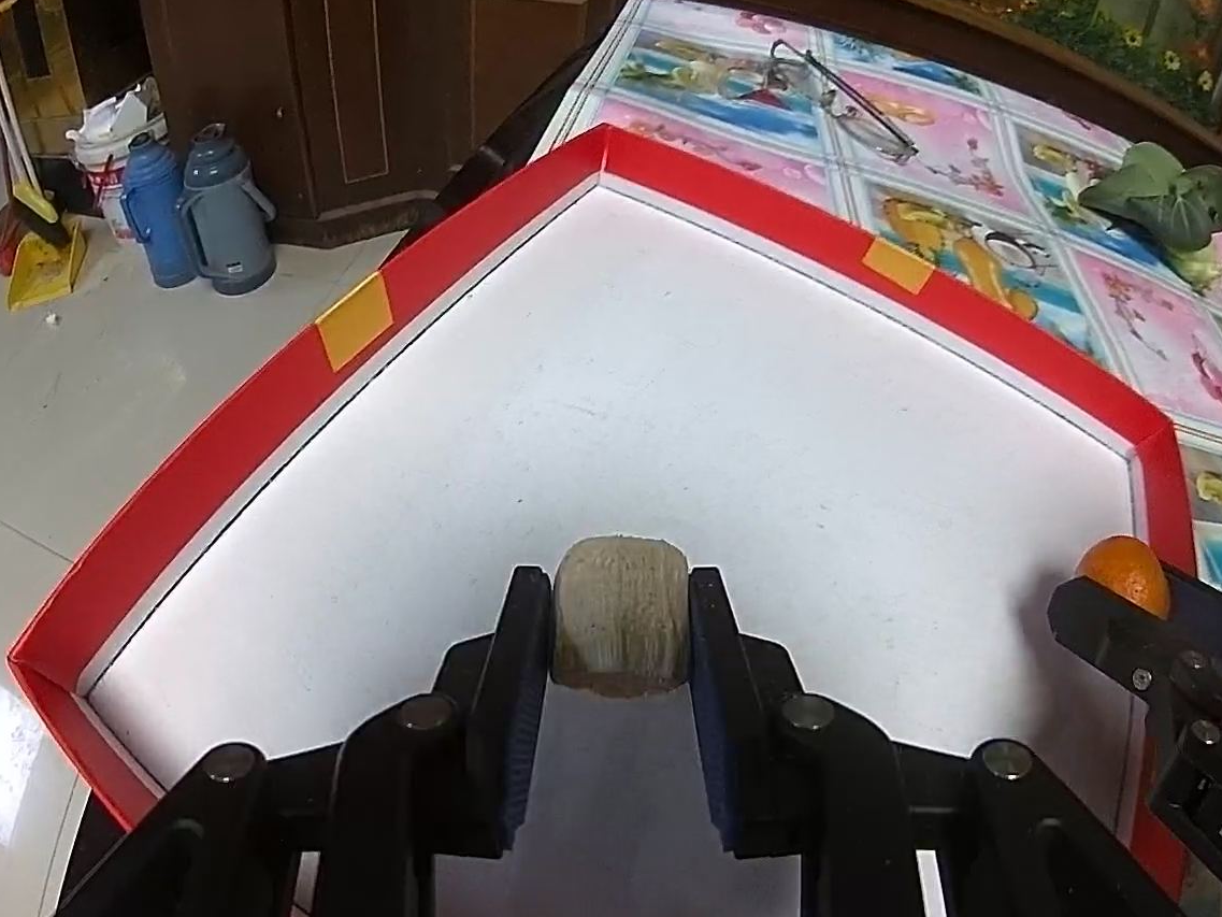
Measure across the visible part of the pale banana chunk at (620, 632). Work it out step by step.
Physical span ≈ 2.7 cm
Opposite edges: (620, 698), (622, 535)
Span in pixels = sqrt((622 - 620)^2 + (698 - 535)^2) = 163 px
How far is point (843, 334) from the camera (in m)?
0.21
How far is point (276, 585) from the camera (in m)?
0.13
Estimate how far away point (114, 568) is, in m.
0.11
